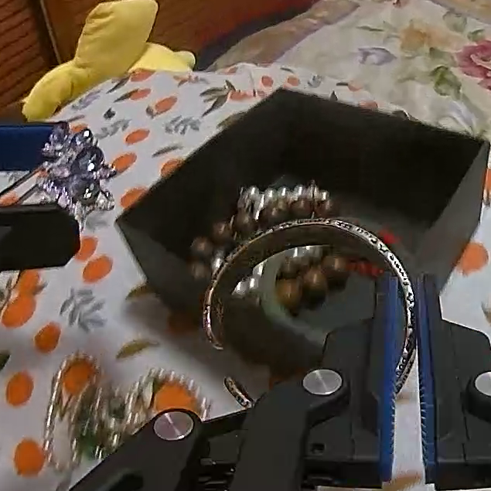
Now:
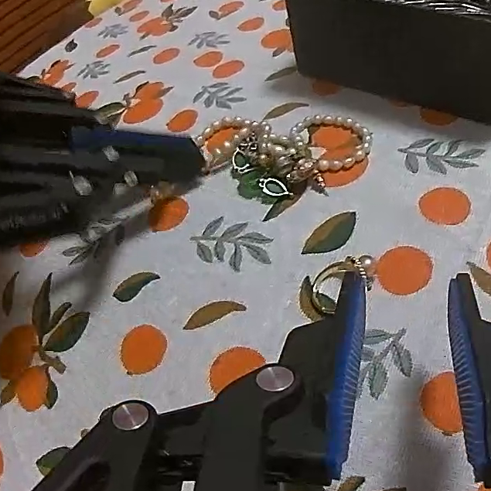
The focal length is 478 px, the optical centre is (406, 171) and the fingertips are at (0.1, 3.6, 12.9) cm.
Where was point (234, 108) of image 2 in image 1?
[91, 335]
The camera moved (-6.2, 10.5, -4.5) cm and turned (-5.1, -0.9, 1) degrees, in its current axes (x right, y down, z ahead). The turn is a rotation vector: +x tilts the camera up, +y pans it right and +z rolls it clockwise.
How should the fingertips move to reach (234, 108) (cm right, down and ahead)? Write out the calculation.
Same point in image 1: (91, 335)
Lens distortion: too large to triangulate
Depth ≈ 25.3 cm
Right of the camera ≈ -9.6 cm
Down from the camera ≈ -3.5 cm
Offset = (right, down, depth) − fingertips = (-9.6, -3.5, 25.3) − (0.1, 3.6, 12.9) = (-9.7, -7.1, 12.4) cm
Would the fingertips close on that exact spot? no
